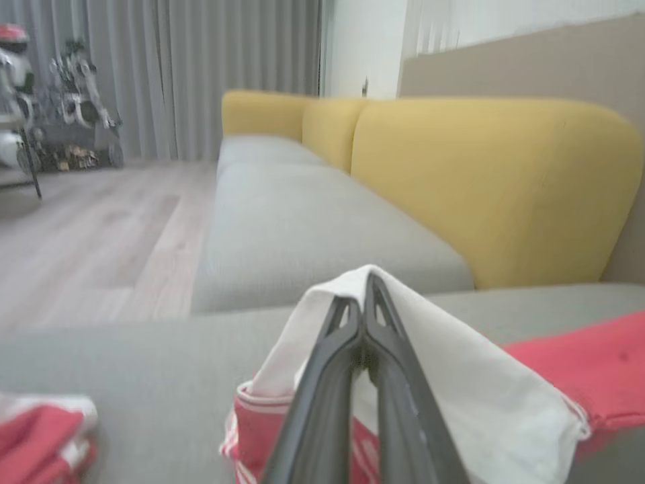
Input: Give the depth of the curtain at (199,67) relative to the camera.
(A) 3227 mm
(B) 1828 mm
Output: A
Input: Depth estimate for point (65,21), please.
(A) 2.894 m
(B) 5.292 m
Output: A
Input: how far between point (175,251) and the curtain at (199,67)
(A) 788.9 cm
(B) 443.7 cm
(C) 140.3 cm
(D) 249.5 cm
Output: D
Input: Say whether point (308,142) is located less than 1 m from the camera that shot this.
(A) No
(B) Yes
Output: A
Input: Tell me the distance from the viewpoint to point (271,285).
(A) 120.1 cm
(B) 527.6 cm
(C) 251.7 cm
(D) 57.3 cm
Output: D
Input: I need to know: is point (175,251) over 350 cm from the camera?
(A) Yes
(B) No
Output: B
